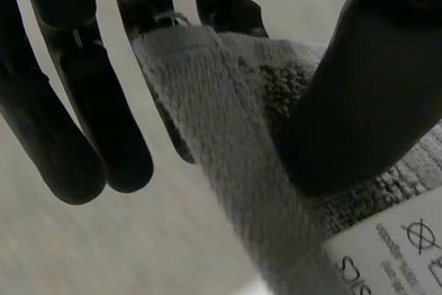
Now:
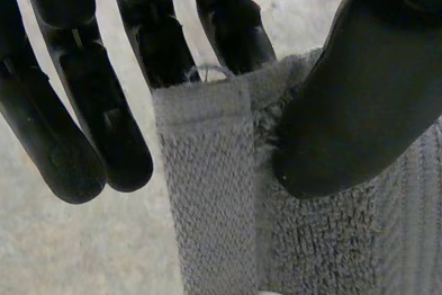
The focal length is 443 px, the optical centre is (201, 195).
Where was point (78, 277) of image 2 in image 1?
[17, 222]
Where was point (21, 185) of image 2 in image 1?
out of view
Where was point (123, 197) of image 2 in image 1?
hidden
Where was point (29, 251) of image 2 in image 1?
out of view
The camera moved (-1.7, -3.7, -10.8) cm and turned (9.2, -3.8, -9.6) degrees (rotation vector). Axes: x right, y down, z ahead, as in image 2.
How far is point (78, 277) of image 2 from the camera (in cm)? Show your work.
In image 1: (17, 222)
Lens distortion: small
Corrected for the turn = (17, 222) rotated by (-9.2, 3.8, 9.6) degrees = (40, 264)
Shift in x = 40 - 78 = -38 px
Pixels from centre = 40 - 201 = -161 px
Depth = (focal length · move right - pixels from centre · move ahead) / shift = (443 · (-1.7) - (-161) · (-10.8)) / (-38) = (-753.1 - 1738.8) / (-38) = -2491.9 / (-38) = 65.6 cm
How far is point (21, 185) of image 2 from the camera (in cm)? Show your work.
In image 1: out of view, so can't triangulate
Estimated depth ≈ 64.4 cm
